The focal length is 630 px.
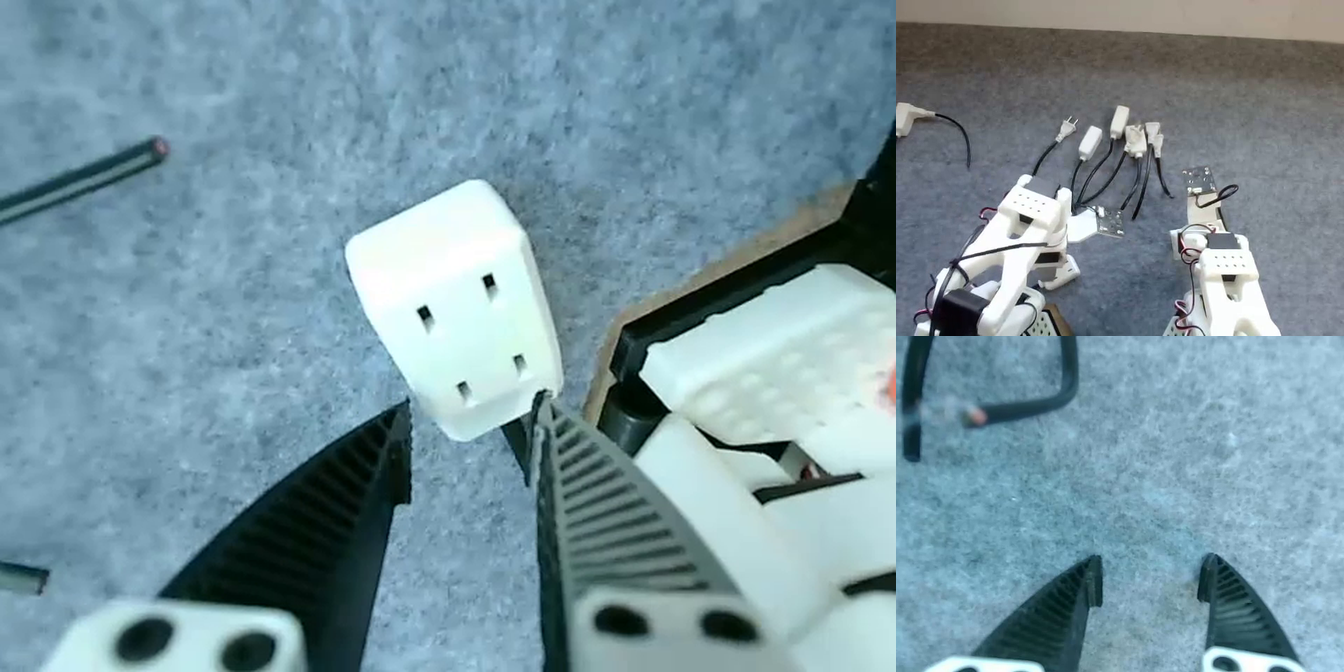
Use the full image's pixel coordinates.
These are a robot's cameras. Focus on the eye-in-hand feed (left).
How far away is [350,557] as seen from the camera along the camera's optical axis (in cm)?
9.3

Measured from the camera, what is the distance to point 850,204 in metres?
0.146

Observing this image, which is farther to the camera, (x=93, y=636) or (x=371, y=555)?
(x=371, y=555)

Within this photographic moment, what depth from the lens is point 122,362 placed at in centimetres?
12.2

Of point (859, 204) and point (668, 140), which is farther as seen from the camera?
point (859, 204)

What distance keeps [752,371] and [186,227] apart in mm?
122

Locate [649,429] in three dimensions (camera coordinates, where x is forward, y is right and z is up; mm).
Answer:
(152, 48, -22)

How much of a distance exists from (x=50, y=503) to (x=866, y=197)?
19.2 cm

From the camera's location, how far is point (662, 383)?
0.147 metres

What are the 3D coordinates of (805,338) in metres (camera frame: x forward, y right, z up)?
(0.142, 0.080, -0.001)

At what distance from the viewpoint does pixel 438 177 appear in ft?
0.386

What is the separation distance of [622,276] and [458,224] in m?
0.047

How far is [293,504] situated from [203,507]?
2.37 inches

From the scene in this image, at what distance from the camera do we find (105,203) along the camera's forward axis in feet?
0.349

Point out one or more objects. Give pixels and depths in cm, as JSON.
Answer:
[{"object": "white outlet socket", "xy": [451, 306], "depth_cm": 11.2}]

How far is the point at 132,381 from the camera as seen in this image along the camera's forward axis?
0.125 meters

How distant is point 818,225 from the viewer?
0.484 feet

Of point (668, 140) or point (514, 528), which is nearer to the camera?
point (668, 140)
